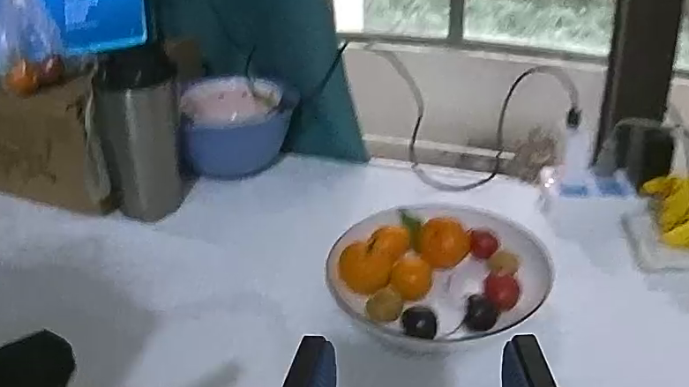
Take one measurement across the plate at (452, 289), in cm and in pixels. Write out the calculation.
Real span ~ 17.9 cm
Opposite edges: (326, 277), (553, 277)
Span in pixels = 553 - 326 = 227 px
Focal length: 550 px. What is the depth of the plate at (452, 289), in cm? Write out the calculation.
Depth = focal length * real span / span in pixels = 550 * 17.9 / 227 = 43.4 cm
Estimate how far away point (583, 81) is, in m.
1.92
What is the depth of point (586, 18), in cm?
192.8
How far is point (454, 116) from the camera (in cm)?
209.8
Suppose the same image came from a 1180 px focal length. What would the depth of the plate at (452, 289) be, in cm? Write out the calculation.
Depth = focal length * real span / span in pixels = 1180 * 17.9 / 227 = 93.0 cm
